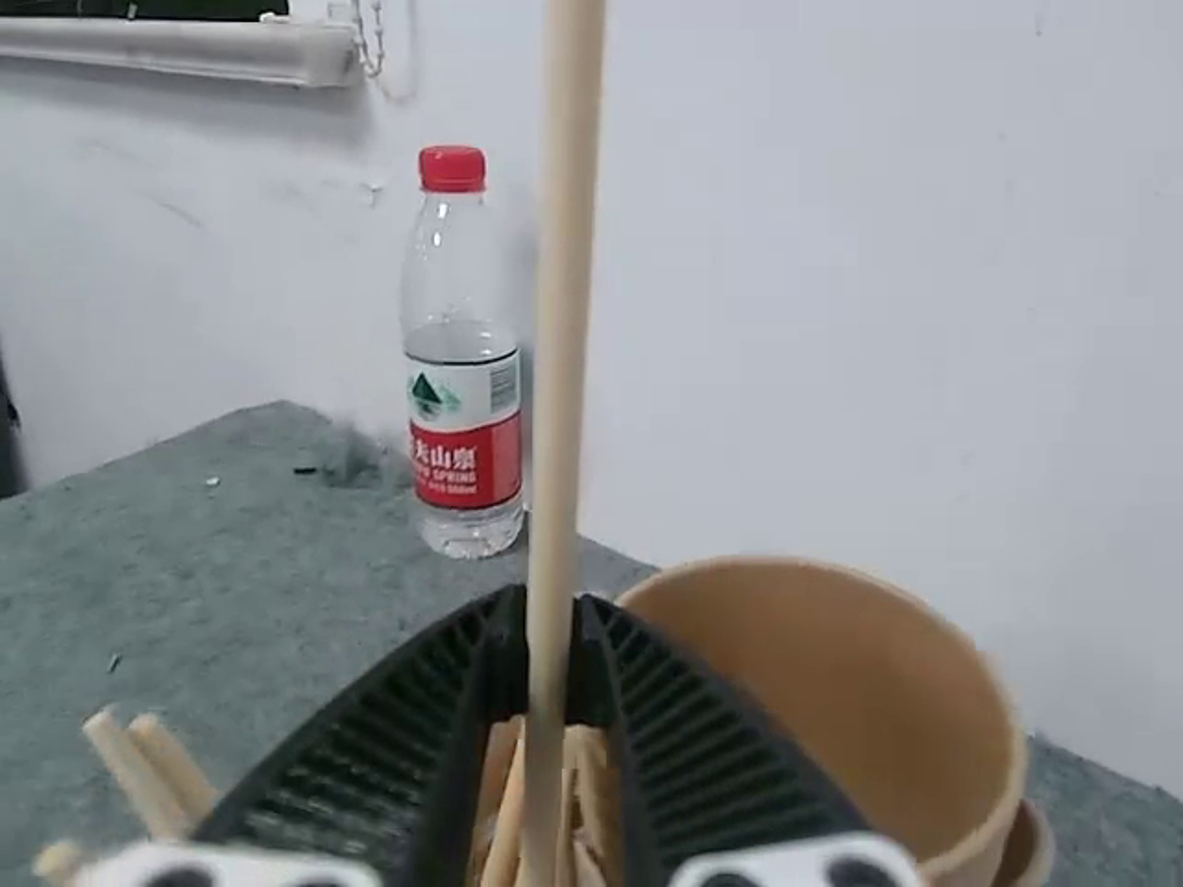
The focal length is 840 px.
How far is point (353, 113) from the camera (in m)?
0.51
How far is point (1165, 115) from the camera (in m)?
0.28
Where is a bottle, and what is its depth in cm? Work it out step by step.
Location: (457, 318)
Endpoints: (446, 147), (476, 556)
Size in the image = sqrt((476 - 446)**2 + (556 - 147)**2) = 410 px
True size ~ 22.2 cm
Depth = focal length * true size / size in the image = 840 * 22.2 / 410 = 45.5 cm
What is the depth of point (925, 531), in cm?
38.2
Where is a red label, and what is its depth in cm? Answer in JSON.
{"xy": [466, 470], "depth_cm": 46.0}
